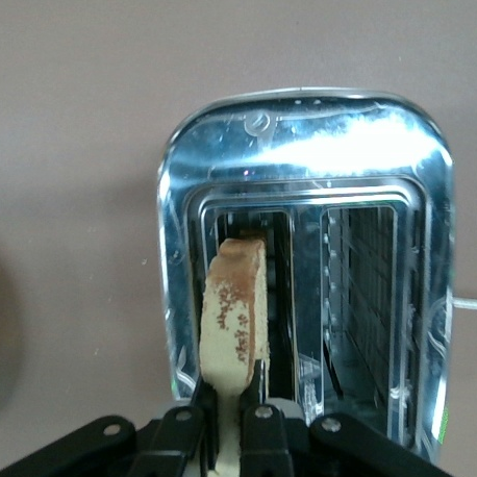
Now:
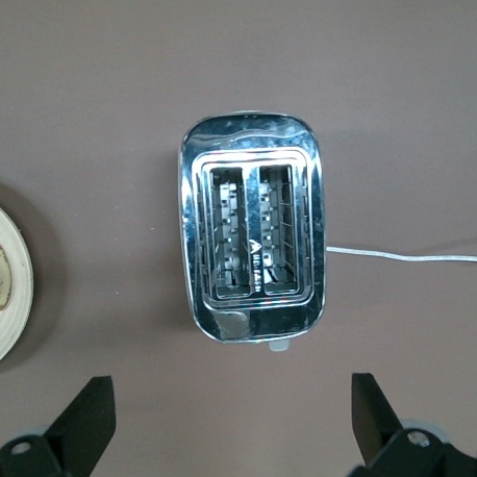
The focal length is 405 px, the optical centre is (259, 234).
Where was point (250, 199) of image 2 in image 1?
[301, 279]
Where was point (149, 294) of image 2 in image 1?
[142, 355]
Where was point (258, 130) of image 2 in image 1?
[324, 134]
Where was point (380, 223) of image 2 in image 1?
out of view
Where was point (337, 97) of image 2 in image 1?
[451, 50]
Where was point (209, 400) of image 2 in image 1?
out of view
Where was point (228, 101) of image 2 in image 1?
[264, 59]
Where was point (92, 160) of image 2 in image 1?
[50, 157]
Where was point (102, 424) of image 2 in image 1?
on the gripper
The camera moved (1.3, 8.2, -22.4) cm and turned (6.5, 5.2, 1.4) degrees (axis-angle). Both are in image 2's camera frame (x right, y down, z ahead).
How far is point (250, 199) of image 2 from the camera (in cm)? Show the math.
Match in image 1: (301, 279)
Lens distortion: small
With the camera's turn undone = (301, 279) rotated by (-6.5, -5.2, -1.4) degrees = (266, 325)
Disparity in y = 325 − 199 = 126 px
Pixels from centre = 325 − 234 = 91 px
Depth = (focal length × move down − pixels from centre × move ahead) ÷ disparity = (405 × 8.2 − 91 × (-22.4)) ÷ 126 = (3321 − (-2038.4)) ÷ 126 = 5359.4 ÷ 126 = 42.5 cm
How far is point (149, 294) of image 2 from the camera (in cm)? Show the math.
Match in image 1: (142, 355)
Lens distortion: small
With the camera's turn undone = (142, 355) rotated by (-6.5, -5.2, -1.4) degrees = (99, 415)
Disparity in y = 415 − 294 = 121 px
Pixels from centre = 415 − 234 = 181 px
Depth = (focal length × move down − pixels from centre × move ahead) ÷ disparity = (405 × 8.2 − 181 × (-22.4)) ÷ 121 = (3321 − (-4054.4)) ÷ 121 = 7375.4 ÷ 121 = 61.0 cm
